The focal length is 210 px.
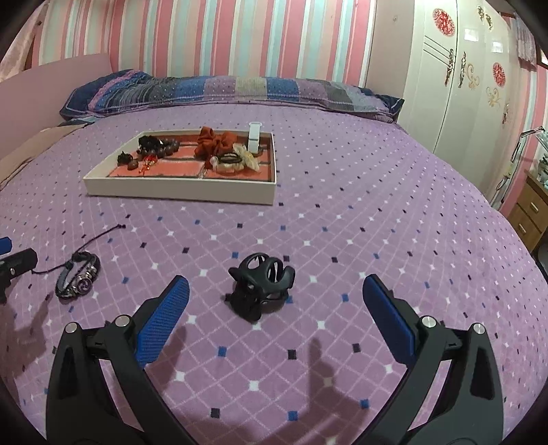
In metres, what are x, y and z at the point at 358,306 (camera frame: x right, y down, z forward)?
(0.079, 0.082, 0.172)

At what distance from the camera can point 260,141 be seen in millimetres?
466

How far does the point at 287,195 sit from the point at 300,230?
0.08 metres

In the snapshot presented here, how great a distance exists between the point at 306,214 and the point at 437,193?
360mm

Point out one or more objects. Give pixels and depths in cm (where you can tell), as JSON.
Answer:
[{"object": "orange scrunchie", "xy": [214, 142], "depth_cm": 36.7}, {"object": "white wardrobe", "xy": [456, 75]}, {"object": "striped pillow", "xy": [222, 90], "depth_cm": 91.8}]

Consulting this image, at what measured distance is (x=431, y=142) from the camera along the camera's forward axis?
1108 mm

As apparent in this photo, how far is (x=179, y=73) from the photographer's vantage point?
130.8cm

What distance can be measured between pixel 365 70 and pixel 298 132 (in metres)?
1.42

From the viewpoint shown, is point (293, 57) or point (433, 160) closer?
point (433, 160)

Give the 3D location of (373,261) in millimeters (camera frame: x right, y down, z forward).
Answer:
(113, 49, 218)

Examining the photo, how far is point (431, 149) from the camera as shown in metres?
1.14

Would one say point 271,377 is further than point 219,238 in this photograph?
No

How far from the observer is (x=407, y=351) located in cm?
5.6

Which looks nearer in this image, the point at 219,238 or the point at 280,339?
the point at 280,339

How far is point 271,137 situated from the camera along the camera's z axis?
45.1 centimetres

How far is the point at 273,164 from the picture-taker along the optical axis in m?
0.33

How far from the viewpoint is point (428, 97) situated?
2.998 ft

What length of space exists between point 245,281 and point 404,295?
0.537 feet
